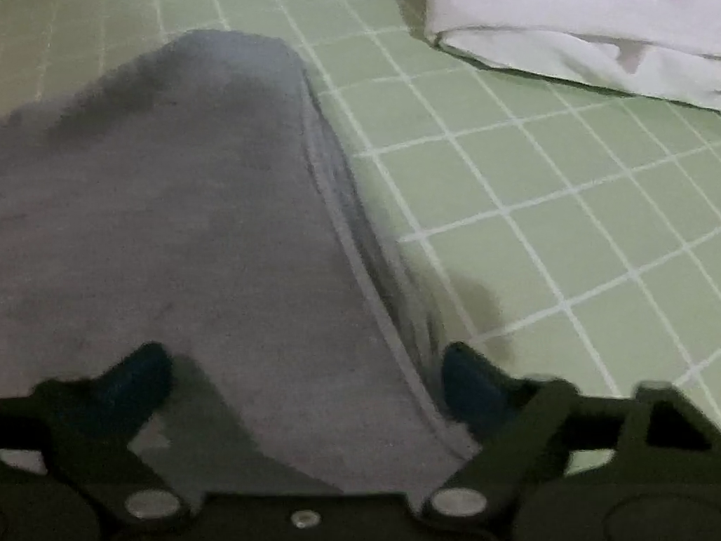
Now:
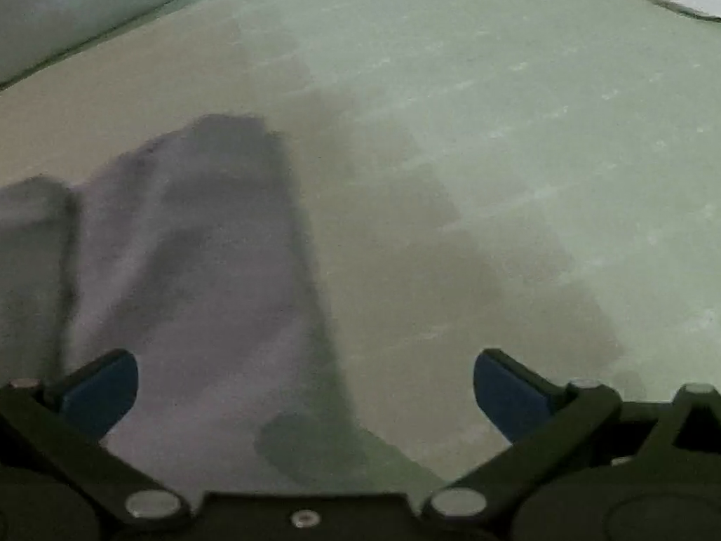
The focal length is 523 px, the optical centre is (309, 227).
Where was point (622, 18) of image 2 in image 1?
[365, 63]
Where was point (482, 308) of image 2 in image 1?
out of view
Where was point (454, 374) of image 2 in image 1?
out of view
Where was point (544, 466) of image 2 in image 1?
on the gripper
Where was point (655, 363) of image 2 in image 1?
out of view
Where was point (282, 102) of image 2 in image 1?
out of view
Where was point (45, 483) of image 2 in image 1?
on the gripper
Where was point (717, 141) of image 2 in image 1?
[429, 257]
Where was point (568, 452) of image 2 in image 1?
on the gripper
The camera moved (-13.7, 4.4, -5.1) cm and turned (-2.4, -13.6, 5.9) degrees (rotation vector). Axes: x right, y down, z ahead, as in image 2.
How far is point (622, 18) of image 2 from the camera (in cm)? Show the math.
Match in image 1: (365, 63)
Lens distortion: too large to triangulate
Depth by eye ≈ 29.4 cm
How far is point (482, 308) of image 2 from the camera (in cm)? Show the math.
Match in image 1: out of view, so can't triangulate
Depth by eye ≈ 20.8 cm
